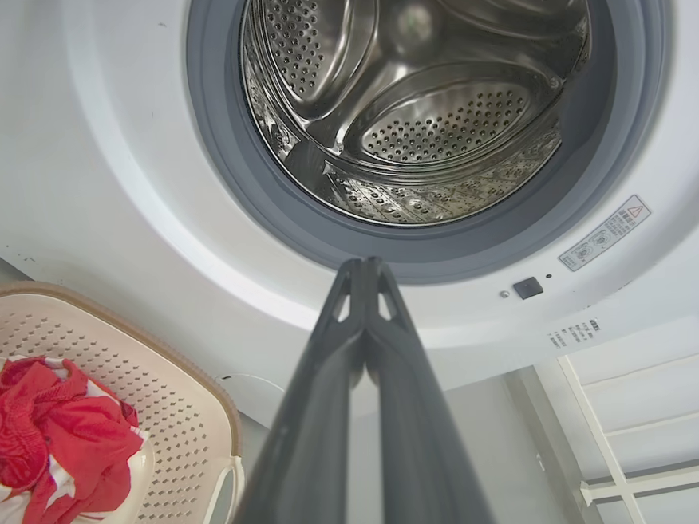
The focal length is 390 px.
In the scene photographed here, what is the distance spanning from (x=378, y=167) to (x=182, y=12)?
0.505 meters

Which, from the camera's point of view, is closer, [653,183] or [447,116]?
[653,183]

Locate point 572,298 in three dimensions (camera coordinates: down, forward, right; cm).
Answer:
(3.6, 37.1, 21.7)

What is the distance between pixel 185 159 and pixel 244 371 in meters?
0.286

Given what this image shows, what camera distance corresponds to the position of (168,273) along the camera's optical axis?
41.5 centimetres

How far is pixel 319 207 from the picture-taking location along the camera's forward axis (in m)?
0.439

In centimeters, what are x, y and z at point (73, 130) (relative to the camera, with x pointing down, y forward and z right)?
(-10.8, 32.3, -22.6)

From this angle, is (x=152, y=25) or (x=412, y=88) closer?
(x=152, y=25)

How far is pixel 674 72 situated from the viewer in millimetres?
239

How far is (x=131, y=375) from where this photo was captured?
0.446 m

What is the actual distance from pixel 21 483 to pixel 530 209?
19.36 inches

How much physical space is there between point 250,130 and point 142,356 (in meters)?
0.264

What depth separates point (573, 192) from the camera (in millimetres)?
308

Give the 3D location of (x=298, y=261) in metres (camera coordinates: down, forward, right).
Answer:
(-0.001, 0.407, -0.053)

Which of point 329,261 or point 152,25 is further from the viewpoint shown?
point 329,261

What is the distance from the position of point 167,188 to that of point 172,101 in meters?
0.085

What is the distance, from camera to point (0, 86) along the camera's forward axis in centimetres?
30.7

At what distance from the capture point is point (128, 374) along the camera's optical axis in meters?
0.446

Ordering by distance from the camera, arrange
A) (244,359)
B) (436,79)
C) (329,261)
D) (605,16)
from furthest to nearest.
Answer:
(436,79)
(244,359)
(329,261)
(605,16)

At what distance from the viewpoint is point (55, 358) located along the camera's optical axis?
41.6 cm

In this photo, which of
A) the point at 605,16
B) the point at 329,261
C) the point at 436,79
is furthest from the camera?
the point at 436,79

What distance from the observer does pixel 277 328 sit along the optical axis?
0.446m

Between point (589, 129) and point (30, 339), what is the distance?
55.7cm
